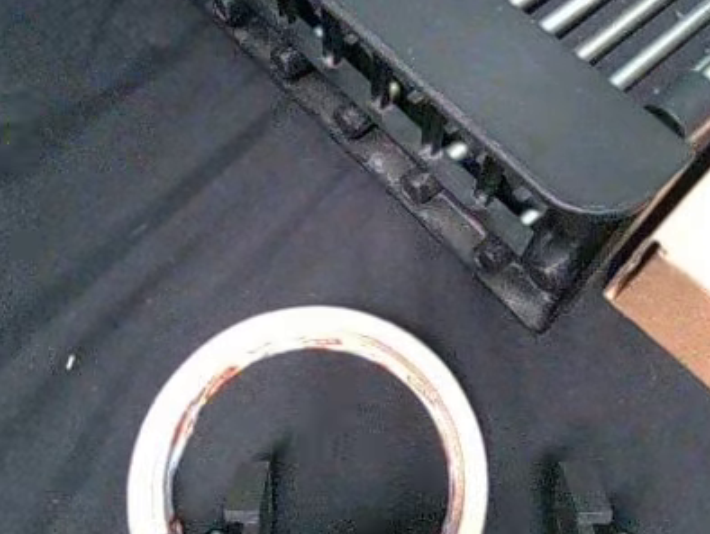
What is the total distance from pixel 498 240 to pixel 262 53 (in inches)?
4.34

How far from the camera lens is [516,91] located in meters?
0.140

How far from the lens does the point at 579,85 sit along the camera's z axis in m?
0.139

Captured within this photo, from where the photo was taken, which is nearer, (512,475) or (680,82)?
(680,82)

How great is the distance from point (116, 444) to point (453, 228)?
0.384ft

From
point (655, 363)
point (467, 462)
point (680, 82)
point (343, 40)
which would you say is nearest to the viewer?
point (680, 82)

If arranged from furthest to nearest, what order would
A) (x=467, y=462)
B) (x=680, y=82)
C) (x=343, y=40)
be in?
1. (x=343, y=40)
2. (x=467, y=462)
3. (x=680, y=82)

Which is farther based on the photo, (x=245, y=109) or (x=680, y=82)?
(x=245, y=109)

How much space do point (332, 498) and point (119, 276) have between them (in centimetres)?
9.4

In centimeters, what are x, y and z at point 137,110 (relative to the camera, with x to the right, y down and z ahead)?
(-7.5, -5.4, 24.9)

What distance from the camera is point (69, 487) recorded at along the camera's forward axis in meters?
0.194

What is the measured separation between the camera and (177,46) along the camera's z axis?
0.261 m

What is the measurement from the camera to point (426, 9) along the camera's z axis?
149mm

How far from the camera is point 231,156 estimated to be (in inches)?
9.45

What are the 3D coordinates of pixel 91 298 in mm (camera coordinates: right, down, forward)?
(-80, 10, 218)

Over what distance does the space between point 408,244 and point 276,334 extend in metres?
0.052

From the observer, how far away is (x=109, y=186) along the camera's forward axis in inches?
9.27

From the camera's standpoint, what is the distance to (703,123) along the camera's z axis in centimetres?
15.1

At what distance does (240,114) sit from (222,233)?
4.7 cm

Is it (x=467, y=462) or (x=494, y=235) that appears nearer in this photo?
(x=467, y=462)

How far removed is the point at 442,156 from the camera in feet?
0.700

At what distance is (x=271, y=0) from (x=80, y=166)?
8.5 cm

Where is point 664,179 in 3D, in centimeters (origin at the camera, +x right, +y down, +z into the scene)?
(5.8, -1.6, 13.1)
